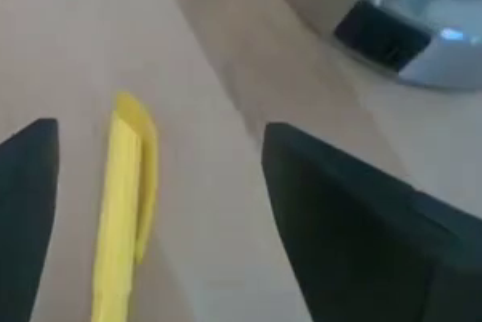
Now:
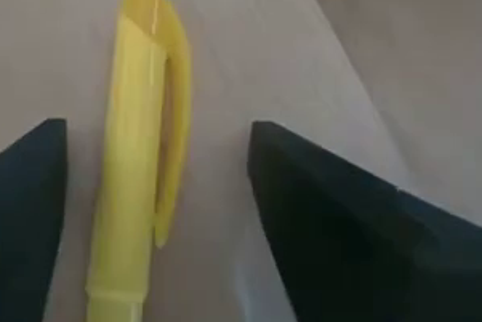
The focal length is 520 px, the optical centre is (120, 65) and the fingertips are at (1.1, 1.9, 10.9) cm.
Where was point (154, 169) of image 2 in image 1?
[136, 214]
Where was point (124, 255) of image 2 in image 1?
[116, 266]
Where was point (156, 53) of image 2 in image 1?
[135, 139]
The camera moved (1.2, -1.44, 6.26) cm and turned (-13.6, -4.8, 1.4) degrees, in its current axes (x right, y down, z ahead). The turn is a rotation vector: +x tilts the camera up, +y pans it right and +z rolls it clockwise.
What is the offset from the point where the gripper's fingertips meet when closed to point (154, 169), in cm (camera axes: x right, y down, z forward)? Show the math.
In image 1: (136, 214)
Lens distortion: small
With the camera's turn undone = (136, 214) rotated by (13.6, 4.8, -1.4) degrees = (181, 86)
Parallax in y = 86 − 169 = -83 px
Pixels from centre = 86 − 65 = 21 px
Depth = (focal length × move down − pixels from centre × move ahead) ÷ parallax = (520 × (-1.44) − 21 × 6.26) ÷ (-83) = (-748.8 − 131.46) ÷ (-83) = -880.26 ÷ (-83) = 10.6 cm
Right of the camera = (x − centre x) × depth ÷ focal length = (154 − 120) × 10.6 ÷ 520 = 0.7 cm
Down from the camera = (y − centre y) × depth ÷ focal length = (169 − 65) × 10.6 ÷ 520 = 2.1 cm
From the fingertips = (right, down, depth) − fingertips = (0.7, 2.1, 10.6) − (1.1, 1.9, 10.9) = (-0.4, 0.2, -0.3) cm
Between the fingers? yes
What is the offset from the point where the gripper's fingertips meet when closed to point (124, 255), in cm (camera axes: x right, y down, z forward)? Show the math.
In image 1: (116, 266)
Lens distortion: small
With the camera's turn undone = (116, 266) rotated by (13.6, 4.8, -1.4) degrees = (162, 134)
Parallax in y = 134 − 255 = -121 px
Pixels from centre = 134 − 65 = 69 px
Depth = (focal length × move down − pixels from centre × move ahead) ÷ parallax = (520 × (-1.44) − 69 × 6.26) ÷ (-121) = (-748.8 − 431.94) ÷ (-121) = -1180.74 ÷ (-121) = 9.8 cm
Right of the camera = (x − centre x) × depth ÷ focal length = (124 − 120) × 9.8 ÷ 520 = 0.1 cm
Down from the camera = (y − centre y) × depth ÷ focal length = (255 − 65) × 9.8 ÷ 520 = 3.6 cm
From the fingertips = (right, down, depth) − fingertips = (0.1, 3.6, 9.8) − (1.1, 1.9, 10.9) = (-1.0, 1.7, -1.1) cm
Between the fingers? maybe
